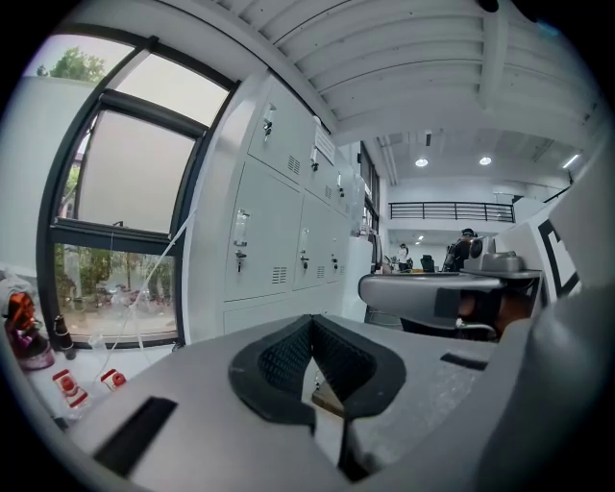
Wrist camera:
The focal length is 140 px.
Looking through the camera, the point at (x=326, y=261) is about 31.7 in away.
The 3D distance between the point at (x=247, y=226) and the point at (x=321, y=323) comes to 15.5 in.
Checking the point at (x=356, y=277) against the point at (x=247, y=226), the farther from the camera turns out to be the point at (x=356, y=277).
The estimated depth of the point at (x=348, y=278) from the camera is 42.8 in.
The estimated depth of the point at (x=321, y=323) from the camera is 3.7 in.
